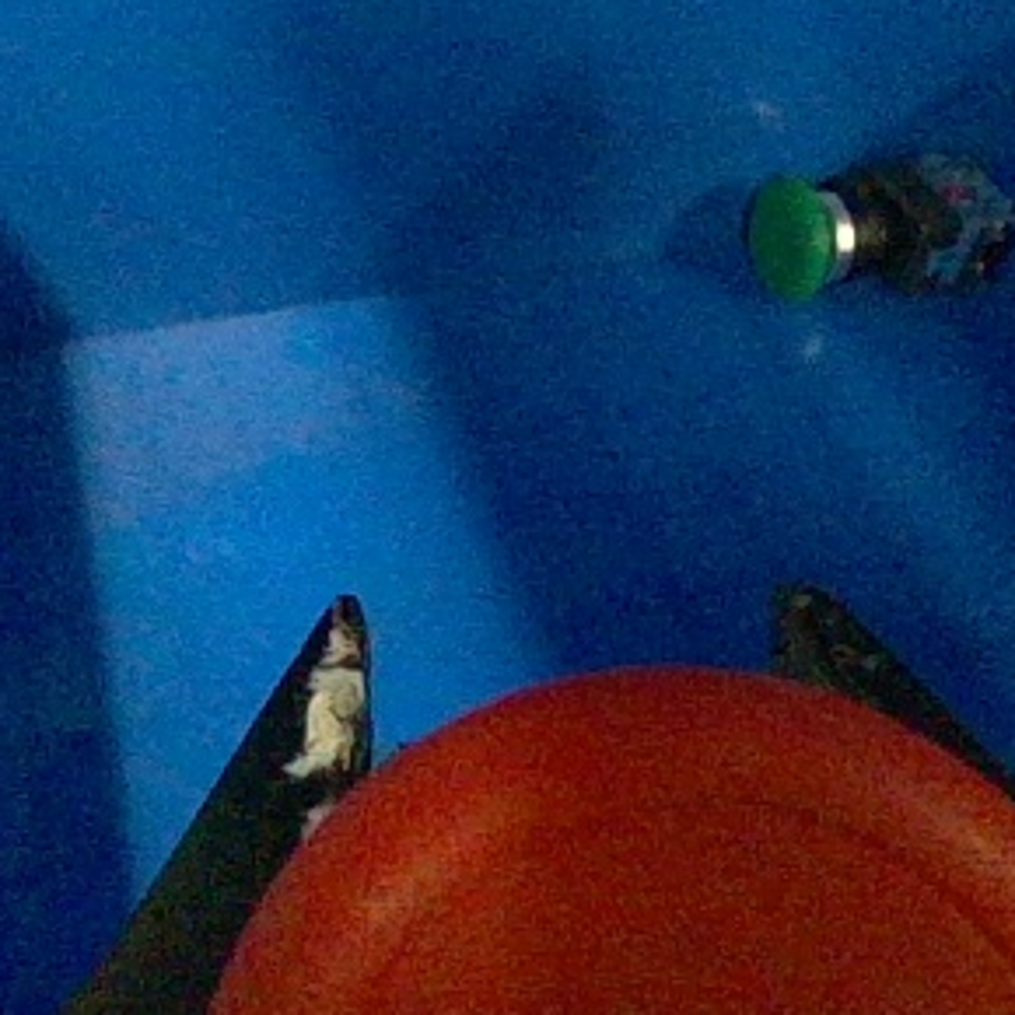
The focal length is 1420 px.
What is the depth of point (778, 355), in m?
0.415
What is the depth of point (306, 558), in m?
0.355
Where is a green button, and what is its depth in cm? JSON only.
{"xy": [876, 229], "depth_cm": 41.8}
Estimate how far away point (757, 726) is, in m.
0.067
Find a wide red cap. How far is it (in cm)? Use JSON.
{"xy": [701, 943], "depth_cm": 6.1}
